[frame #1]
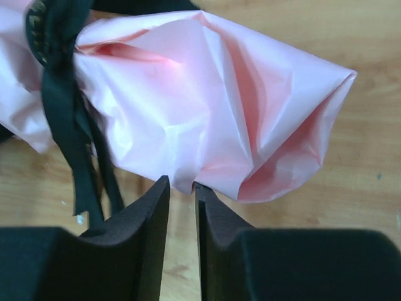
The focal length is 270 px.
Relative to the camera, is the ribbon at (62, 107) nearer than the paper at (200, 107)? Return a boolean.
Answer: False
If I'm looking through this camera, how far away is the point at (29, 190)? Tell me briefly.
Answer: 0.299m, roughly.
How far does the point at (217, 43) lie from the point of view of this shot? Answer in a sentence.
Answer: That's 0.128m.
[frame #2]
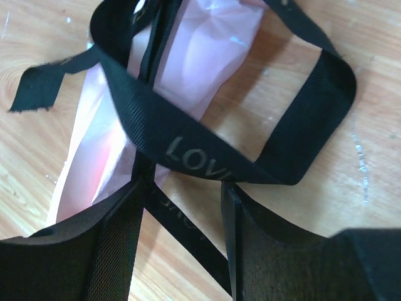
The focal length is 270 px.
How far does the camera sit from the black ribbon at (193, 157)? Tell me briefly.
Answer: Estimated at 0.111m.
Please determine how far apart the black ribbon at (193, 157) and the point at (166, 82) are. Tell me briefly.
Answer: ~0.043m
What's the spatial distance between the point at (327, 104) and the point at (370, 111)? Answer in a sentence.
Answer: I'd say 0.018m.
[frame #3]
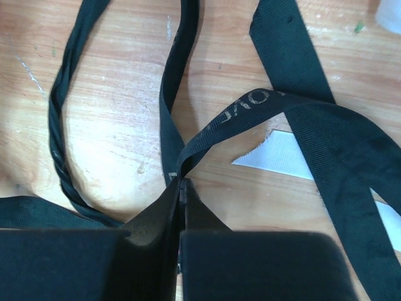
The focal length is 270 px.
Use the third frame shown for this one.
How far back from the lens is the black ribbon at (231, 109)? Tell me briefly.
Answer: 0.135m or so.
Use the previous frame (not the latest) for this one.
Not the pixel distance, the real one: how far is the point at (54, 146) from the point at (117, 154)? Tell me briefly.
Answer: Around 0.100m, point to point.
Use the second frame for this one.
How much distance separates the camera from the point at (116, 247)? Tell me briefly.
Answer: Somewhere near 0.092m.
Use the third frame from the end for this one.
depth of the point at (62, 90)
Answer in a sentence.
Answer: The camera is 0.177m from the point at (62, 90).
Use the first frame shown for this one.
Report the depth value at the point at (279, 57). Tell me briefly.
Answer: Roughly 0.122m.
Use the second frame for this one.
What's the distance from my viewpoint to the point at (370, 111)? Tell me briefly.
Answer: About 0.122m.
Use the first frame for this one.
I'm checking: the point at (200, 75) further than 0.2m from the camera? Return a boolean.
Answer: False
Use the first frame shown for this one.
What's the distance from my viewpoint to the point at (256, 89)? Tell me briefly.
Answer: 0.129m, roughly.
